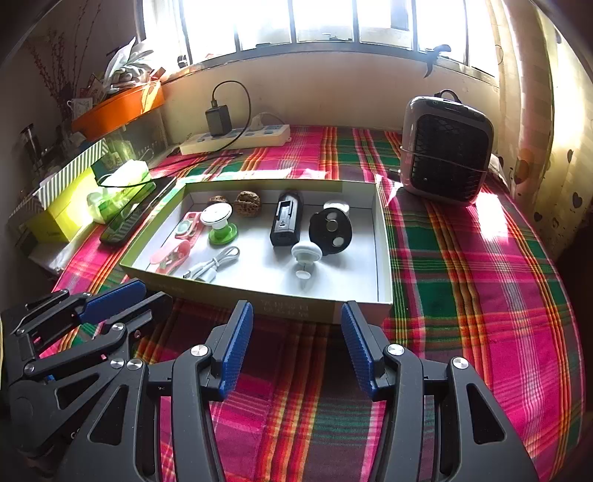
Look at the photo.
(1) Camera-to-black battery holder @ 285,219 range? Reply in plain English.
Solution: The black battery holder @ 285,219 is at a depth of 21.8 centimetres.
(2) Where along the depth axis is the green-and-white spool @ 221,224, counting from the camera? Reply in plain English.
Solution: The z-distance from the camera to the green-and-white spool @ 221,224 is 22.0 centimetres.
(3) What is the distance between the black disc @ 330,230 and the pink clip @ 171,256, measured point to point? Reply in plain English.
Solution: The pink clip @ 171,256 lies at a distance from the black disc @ 330,230 of about 15.6 centimetres.
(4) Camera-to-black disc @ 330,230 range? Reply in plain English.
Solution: By my estimate, the black disc @ 330,230 is 19.9 centimetres from the camera.
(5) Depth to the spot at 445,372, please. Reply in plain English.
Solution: From the lens, the spot at 445,372 is about 6.3 centimetres away.
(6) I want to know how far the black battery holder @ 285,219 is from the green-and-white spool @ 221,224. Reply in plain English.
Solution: The distance of the black battery holder @ 285,219 from the green-and-white spool @ 221,224 is about 6.5 centimetres.
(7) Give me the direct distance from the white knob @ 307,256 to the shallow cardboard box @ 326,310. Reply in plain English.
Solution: The white knob @ 307,256 and the shallow cardboard box @ 326,310 are 5.5 centimetres apart.
